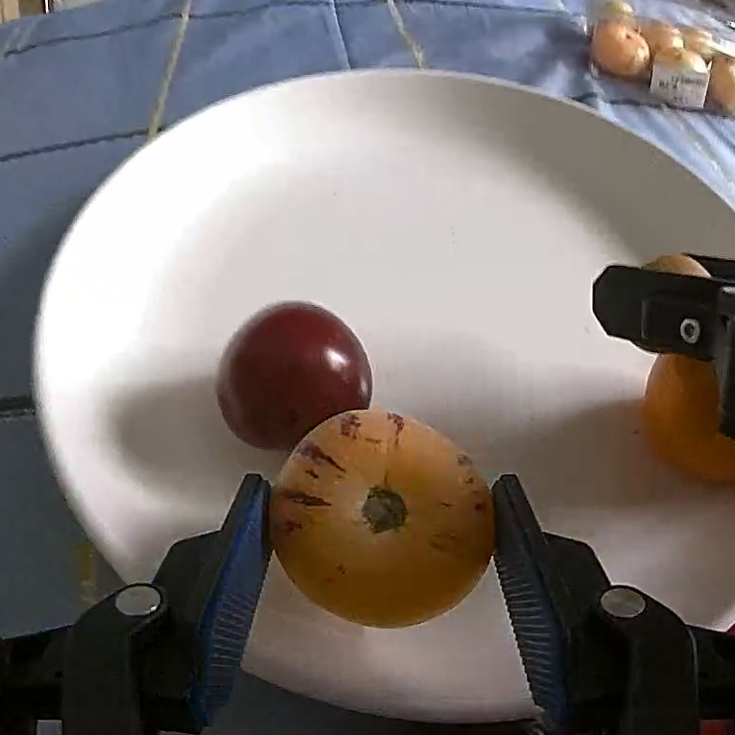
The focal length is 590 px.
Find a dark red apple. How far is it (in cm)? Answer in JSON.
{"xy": [292, 367], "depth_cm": 14.4}
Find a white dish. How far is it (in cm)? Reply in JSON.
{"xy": [457, 216], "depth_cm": 24.1}
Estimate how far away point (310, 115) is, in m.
0.247
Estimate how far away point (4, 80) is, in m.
0.333
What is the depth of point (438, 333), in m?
0.202
